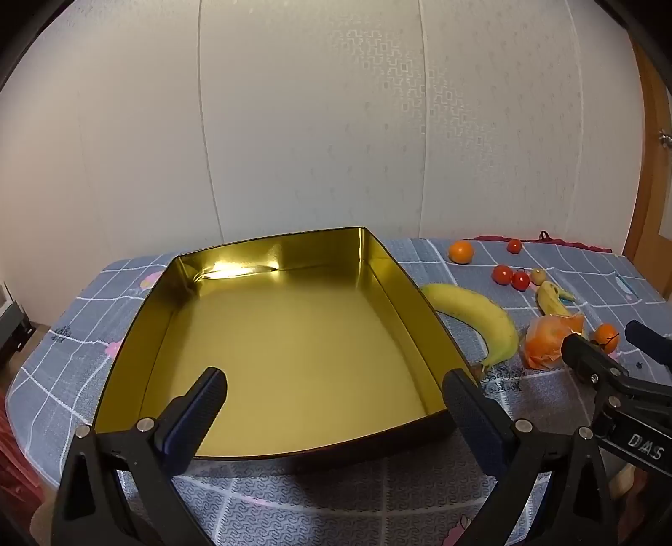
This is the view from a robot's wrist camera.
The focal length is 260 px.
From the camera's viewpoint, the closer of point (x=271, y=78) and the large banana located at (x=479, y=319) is the large banana located at (x=479, y=319).
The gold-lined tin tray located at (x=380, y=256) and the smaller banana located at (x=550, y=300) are twenty-three centimetres apart.
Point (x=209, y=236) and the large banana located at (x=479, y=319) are fifty centimetres apart.
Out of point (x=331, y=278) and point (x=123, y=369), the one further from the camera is point (x=331, y=278).
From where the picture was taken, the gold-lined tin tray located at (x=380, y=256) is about thirty-one centimetres away.
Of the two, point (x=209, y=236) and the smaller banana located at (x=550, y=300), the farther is point (x=209, y=236).
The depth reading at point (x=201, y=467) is eleven centimetres.
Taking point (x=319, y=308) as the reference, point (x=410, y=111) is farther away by eight centimetres.
